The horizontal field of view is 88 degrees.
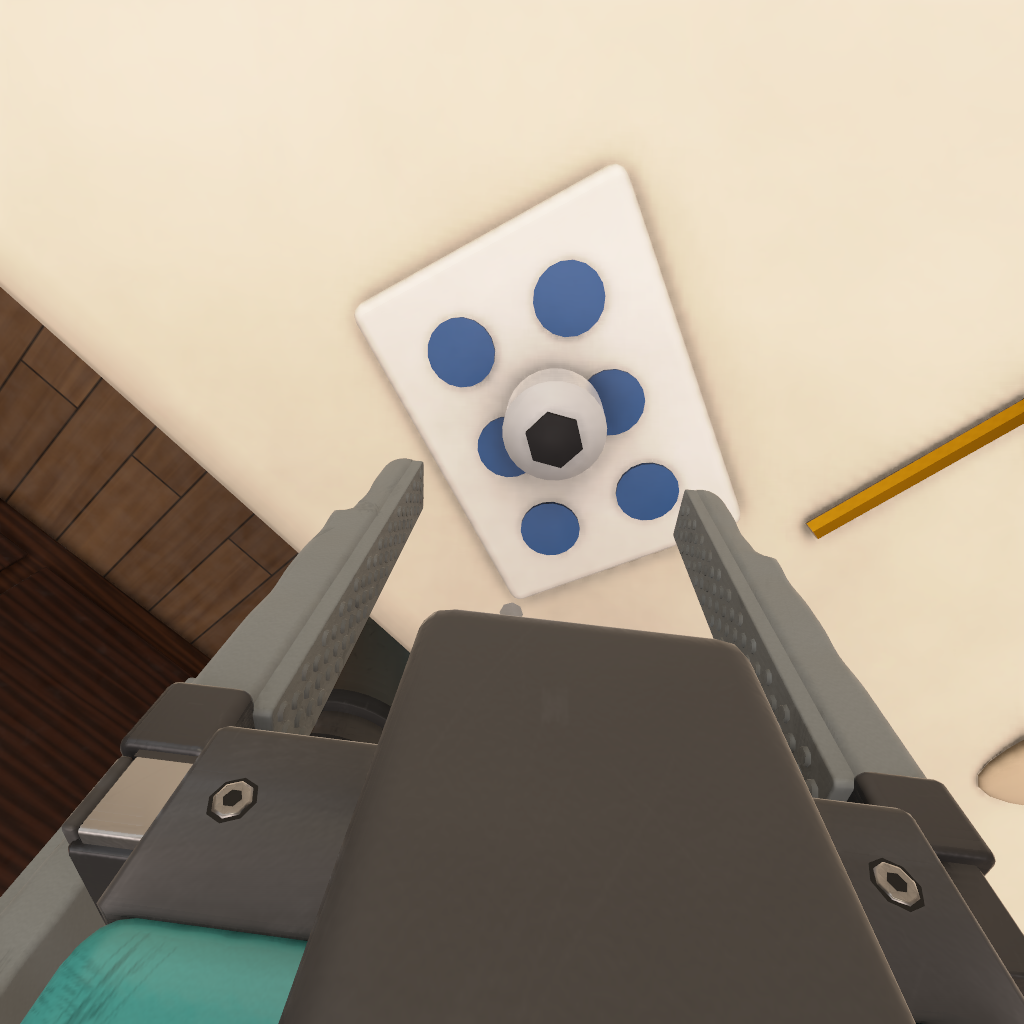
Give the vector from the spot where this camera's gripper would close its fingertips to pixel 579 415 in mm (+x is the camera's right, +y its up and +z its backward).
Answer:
(12, 31, -24)

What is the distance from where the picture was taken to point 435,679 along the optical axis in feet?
0.14

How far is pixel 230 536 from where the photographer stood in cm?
121.3

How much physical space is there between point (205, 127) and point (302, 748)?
9.50 inches

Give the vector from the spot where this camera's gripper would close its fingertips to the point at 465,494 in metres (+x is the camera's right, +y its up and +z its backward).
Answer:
(-0.034, 0.004, -0.080)

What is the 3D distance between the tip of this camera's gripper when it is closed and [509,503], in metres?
0.08

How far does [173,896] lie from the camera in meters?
0.05

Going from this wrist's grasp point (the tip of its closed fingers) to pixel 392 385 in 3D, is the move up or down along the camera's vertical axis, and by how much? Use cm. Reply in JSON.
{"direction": "up", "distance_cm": 5.1}

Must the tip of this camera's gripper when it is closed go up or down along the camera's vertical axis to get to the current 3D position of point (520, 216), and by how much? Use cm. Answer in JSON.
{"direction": "up", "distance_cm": 10.6}

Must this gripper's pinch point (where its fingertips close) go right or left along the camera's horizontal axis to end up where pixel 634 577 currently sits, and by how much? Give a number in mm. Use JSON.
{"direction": "right", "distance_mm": 52}

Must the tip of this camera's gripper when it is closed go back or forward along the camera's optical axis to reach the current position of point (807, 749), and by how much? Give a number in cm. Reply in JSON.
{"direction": "back", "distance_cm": 8.6}

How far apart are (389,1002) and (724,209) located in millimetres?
238

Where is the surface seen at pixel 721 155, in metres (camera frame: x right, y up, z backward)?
(0.076, 0.130, -0.192)

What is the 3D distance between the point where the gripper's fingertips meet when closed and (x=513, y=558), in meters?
0.10

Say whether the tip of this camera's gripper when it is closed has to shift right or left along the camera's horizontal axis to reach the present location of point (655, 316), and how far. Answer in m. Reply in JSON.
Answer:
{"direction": "right", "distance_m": 0.044}

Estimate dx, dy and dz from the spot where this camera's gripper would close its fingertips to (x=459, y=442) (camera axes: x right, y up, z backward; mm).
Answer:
(-36, 27, -68)

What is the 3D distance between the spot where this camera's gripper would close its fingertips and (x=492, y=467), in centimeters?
7.5

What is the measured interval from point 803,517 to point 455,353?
7.09 inches

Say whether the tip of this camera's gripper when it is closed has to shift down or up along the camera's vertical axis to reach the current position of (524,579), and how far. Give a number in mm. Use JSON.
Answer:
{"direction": "down", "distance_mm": 38}

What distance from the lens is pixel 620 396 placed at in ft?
0.72
